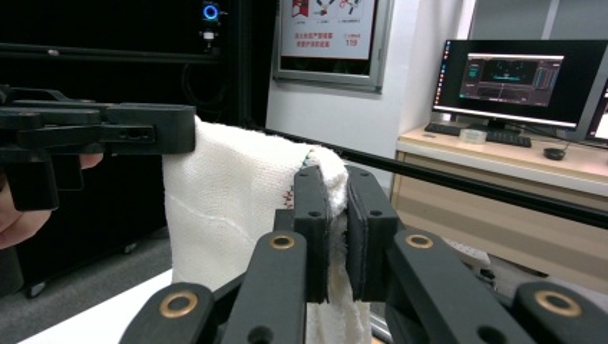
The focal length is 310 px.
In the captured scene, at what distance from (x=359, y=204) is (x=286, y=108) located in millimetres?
1669

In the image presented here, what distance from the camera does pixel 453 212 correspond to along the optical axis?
1332 millimetres

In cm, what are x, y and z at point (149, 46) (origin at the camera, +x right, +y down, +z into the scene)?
(-62.4, -50.9, 125.8)

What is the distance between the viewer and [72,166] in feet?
0.582

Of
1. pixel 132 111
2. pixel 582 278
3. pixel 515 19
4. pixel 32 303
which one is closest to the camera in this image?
pixel 132 111

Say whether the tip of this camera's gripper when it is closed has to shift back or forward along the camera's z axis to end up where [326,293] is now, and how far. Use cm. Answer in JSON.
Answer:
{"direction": "back", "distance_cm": 2.9}

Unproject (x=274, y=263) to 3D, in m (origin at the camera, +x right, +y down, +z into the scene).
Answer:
(-0.006, 0.018, 0.062)

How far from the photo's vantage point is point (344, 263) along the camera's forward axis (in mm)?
97

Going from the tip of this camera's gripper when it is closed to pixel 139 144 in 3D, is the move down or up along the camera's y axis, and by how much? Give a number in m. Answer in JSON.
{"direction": "up", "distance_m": 0.021}

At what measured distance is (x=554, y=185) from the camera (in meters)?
1.051

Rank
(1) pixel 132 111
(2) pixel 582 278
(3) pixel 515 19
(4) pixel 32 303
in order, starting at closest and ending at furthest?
(1) pixel 132 111, (2) pixel 582 278, (4) pixel 32 303, (3) pixel 515 19

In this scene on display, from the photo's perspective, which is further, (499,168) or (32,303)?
(32,303)

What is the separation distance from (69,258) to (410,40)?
1.773 m

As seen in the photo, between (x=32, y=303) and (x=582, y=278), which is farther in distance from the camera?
(x=32, y=303)

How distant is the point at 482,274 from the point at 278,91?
1.447m

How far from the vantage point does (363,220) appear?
77mm

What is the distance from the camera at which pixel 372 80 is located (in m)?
1.358

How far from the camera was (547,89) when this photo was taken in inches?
52.33

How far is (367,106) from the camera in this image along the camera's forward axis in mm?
1409

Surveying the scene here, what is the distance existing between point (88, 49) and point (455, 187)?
4.275 feet

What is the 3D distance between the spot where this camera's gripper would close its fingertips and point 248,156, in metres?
0.055

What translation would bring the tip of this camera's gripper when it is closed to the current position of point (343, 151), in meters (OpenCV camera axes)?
(0.145, -0.086, 1.090)

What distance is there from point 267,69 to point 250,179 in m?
1.300

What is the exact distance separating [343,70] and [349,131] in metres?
0.280

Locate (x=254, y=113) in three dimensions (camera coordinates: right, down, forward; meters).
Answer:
(-0.233, -0.276, 1.487)

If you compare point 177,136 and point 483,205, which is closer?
point 177,136

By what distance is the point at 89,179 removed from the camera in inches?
54.45
